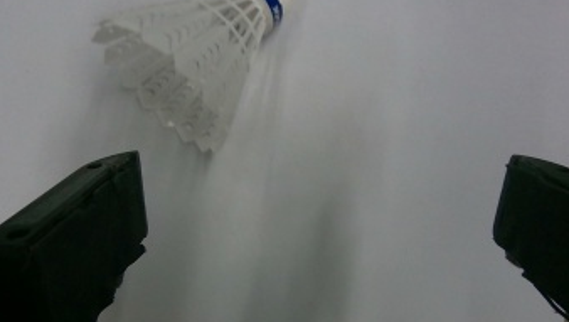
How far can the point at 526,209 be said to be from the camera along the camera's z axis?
3.18 inches

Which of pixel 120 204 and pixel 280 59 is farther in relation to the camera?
pixel 280 59

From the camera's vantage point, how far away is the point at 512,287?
0.542ft

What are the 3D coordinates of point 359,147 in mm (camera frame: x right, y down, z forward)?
(35, -6, 170)

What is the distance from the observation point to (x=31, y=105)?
0.17 metres

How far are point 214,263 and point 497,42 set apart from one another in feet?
0.56

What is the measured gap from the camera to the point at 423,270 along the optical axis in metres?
0.17

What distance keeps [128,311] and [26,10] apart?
0.485ft

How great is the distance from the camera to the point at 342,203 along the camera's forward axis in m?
0.17

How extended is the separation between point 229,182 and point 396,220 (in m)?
0.08

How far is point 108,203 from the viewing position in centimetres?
7.5

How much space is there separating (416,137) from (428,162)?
0.51 inches

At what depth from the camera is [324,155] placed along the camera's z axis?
16.9cm

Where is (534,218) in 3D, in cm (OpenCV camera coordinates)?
(5.4, 1.2, 7.9)

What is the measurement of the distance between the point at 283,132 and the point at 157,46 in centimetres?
7.1

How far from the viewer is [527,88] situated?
175mm

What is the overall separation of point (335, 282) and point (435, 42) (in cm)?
12.3

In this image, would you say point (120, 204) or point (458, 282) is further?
point (458, 282)

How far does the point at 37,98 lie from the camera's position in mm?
168

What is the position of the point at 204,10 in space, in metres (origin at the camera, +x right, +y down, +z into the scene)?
(-0.029, -0.054, 0.130)

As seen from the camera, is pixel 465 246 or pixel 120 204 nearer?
pixel 120 204
